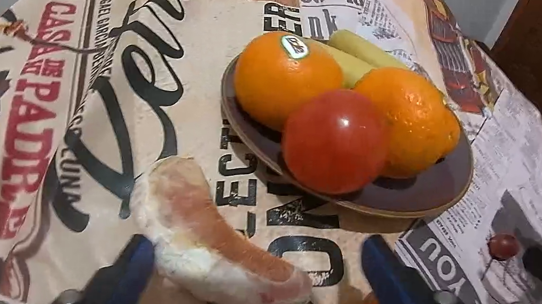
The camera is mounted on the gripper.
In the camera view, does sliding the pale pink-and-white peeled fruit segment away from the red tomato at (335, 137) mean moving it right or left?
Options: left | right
left
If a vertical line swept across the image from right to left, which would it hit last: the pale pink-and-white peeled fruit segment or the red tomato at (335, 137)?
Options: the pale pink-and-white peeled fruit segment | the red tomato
the pale pink-and-white peeled fruit segment
